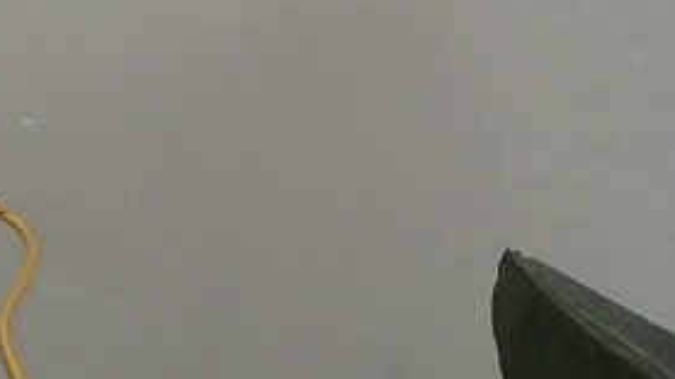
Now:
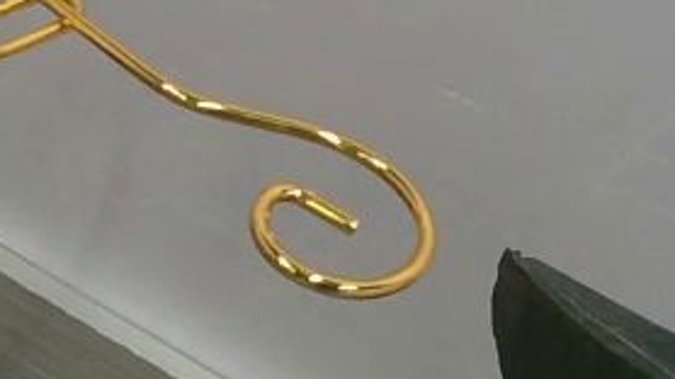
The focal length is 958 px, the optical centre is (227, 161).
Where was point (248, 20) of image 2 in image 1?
[185, 260]
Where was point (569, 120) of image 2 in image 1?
[456, 340]
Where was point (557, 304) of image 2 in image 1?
on the gripper
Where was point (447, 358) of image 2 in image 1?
out of view
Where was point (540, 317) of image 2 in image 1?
on the gripper
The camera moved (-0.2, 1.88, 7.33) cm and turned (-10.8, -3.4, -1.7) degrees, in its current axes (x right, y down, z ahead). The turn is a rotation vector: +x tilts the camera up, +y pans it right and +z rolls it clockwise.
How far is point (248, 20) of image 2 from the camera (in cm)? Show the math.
Match in image 1: (185, 260)
Lens distortion: small
Without the rotation = (185, 260) rotated by (10.8, 3.4, 1.7) degrees = (242, 78)
Disparity in y = 78 - 20 = 58 px
Pixels from centre = 78 - 161 = -83 px
Depth = (focal length · move down - pixels from centre · move ahead) / disparity = (958 · 1.88 - (-83) · 7.33) / 58 = (1801.04 - (-608.39)) / 58 = 2409.43 / 58 = 41.5 cm
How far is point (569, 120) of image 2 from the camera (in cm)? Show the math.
Match in image 1: (456, 340)
Lens distortion: small
Without the rotation = (456, 340) rotated by (10.8, 3.4, 1.7) degrees = (510, 166)
Disparity in x = 510 - 569 = -59 px
Pixels from centre = 510 - 227 = 283 px
Depth = (focal length · move right - pixels from centre · move ahead) / disparity = (958 · (-0.2) - 283 · 7.33) / (-59) = (-191.6 - 2074.39) / (-59) = -2265.99 / (-59) = 38.4 cm
